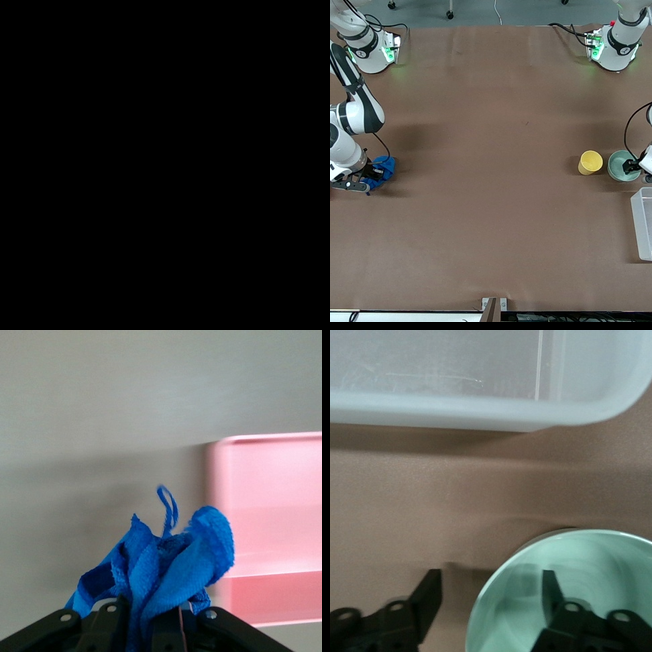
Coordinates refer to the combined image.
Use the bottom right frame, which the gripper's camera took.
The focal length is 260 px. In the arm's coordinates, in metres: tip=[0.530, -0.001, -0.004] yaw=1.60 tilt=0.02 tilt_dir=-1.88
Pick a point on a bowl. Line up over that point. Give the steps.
Bowl: pixel (606, 579)
Where the gripper would land: (491, 592)
Error right in the picture ≈ 0.072 m
Error up in the picture ≈ 0.007 m
Picture right, in the arm's axes = (cos(yaw), sin(yaw)) = (cos(1.60), sin(1.60)) = (-0.029, 1.000)
Picture up, in the arm's axes = (-sin(yaw), cos(yaw)) = (-1.000, -0.029)
Move = error right × picture right + error up × picture up = 0.072 × (-0.029, 1.000) + 0.007 × (-1.000, -0.029) = (-0.009, 0.072) m
New position = tip + move = (0.530, -0.001) + (-0.009, 0.072) = (0.521, 0.071) m
Distance to move = √((-0.009)² + 0.072²) = 0.073 m
Lined up before moving (within 0.02 m)? 0.073 ≥ 0.02, so no
